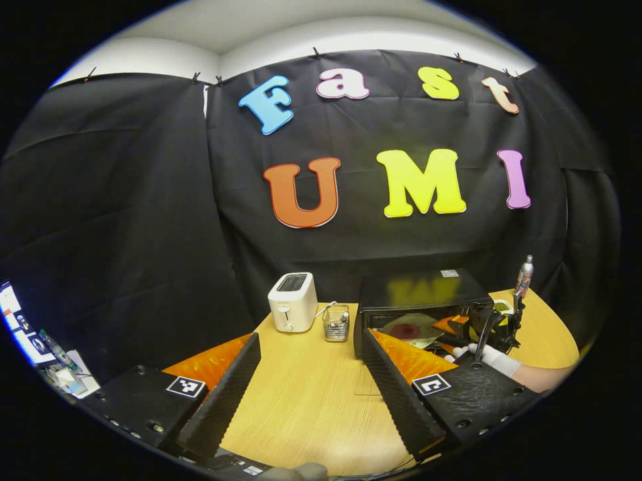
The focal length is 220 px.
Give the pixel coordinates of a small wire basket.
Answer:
(336, 323)

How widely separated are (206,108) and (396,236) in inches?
39.99

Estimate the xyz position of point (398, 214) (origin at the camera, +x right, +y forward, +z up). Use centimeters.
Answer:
(28.4, 73.7, 10.7)

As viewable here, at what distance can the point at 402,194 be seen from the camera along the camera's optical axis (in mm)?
722

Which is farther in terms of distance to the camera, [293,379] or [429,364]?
[293,379]

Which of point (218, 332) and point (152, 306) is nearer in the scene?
point (152, 306)

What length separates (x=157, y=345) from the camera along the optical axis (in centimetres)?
50.8

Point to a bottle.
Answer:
(525,275)

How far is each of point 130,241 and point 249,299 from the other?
2.035 ft

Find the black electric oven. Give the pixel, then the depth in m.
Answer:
(414, 290), 0.464 m

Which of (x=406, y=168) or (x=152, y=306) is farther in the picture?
(x=406, y=168)

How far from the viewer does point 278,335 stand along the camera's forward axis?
0.605m

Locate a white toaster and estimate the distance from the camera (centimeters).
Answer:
(293, 302), 57.0 centimeters

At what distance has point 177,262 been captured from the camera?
2.033 ft

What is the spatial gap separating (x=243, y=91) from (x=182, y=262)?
0.890m

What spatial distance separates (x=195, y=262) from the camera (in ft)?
2.246

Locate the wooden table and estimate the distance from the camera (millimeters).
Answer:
(307, 400), 342 millimeters

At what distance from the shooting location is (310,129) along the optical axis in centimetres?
73.6

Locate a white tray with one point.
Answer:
[414,322]

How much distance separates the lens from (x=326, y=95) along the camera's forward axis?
687 millimetres

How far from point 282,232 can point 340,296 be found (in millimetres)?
371

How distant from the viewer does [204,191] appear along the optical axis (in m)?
0.706

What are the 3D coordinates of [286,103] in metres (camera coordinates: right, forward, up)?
(-0.136, 0.716, 0.657)
